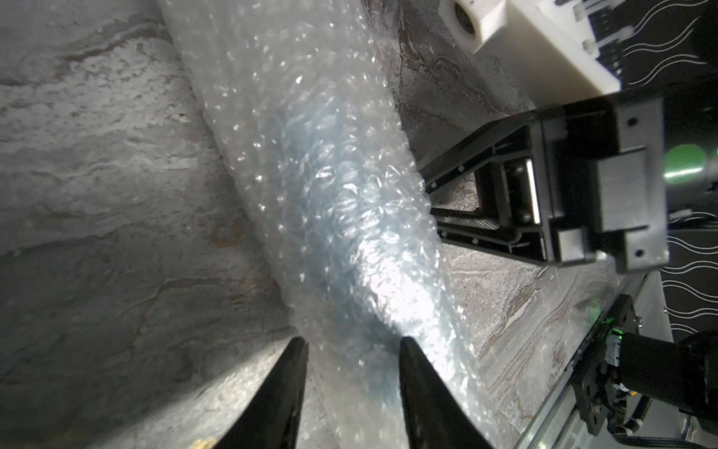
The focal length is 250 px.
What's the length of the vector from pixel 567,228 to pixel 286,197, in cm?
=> 13.6 cm
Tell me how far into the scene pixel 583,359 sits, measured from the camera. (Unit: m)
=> 0.294 m
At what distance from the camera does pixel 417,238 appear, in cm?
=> 9.8 cm
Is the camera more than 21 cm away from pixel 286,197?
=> no
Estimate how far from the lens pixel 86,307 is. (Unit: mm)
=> 96 mm
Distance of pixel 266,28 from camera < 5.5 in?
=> yes
